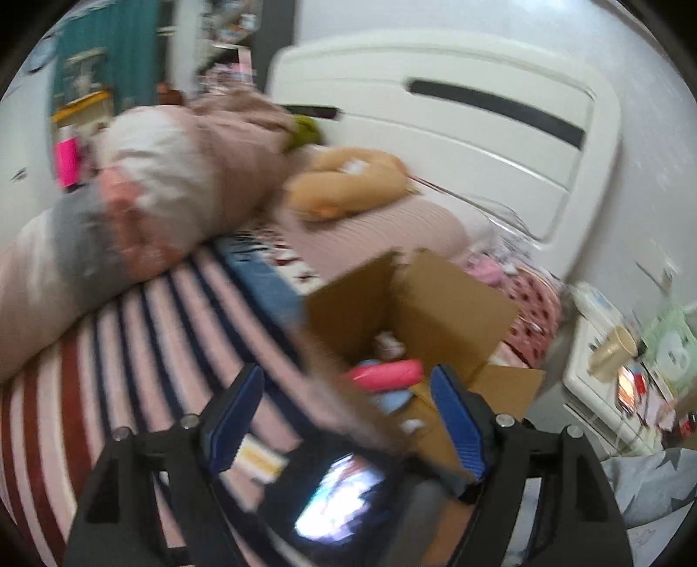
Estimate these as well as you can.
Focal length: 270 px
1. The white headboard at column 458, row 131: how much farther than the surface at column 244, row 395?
approximately 0.489 metres
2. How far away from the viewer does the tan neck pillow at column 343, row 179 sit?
approximately 0.526 metres
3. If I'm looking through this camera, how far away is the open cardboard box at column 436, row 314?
approximately 0.303 metres
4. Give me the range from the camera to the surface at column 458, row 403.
approximately 0.085 metres
